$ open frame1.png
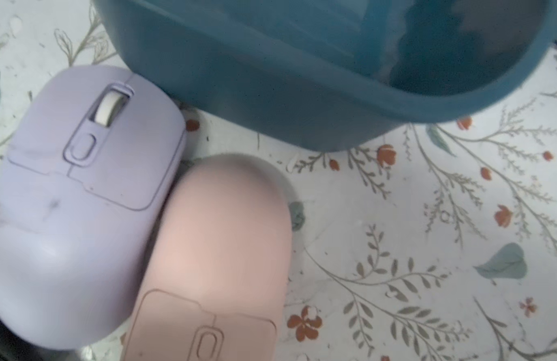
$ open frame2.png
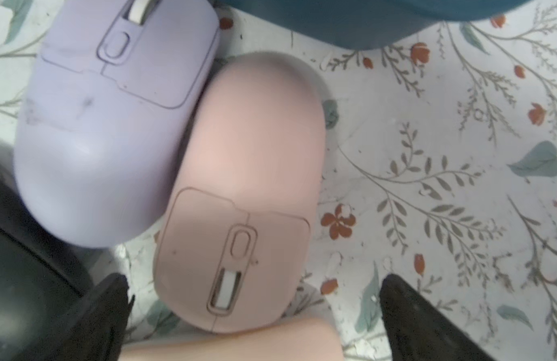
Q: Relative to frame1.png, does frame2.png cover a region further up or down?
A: down
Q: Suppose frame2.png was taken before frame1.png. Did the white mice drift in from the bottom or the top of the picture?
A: the top
